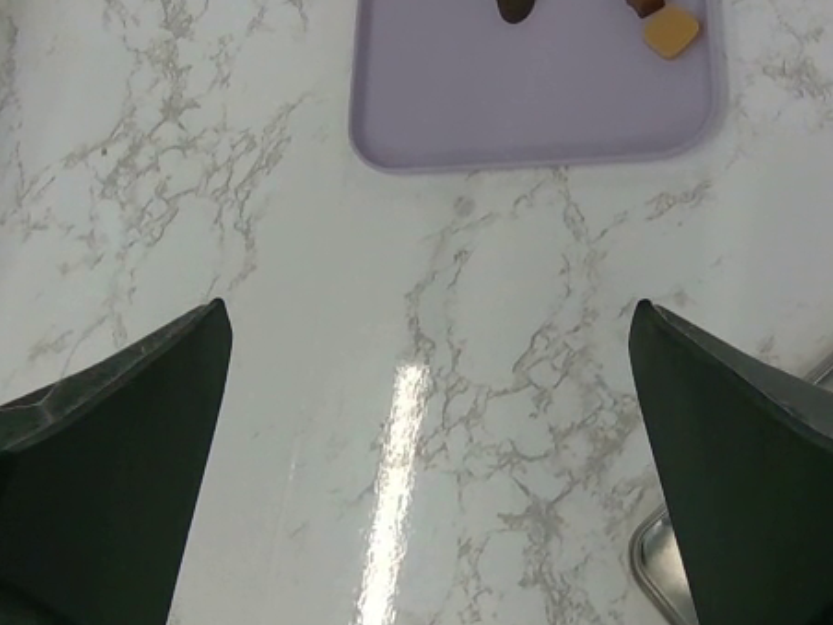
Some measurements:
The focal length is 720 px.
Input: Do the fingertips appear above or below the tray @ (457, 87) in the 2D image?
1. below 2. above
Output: 1. below
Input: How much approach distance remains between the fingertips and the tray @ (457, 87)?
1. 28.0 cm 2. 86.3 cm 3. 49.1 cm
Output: 1. 28.0 cm
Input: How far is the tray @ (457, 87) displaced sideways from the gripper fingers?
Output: Right: 1.8 cm.
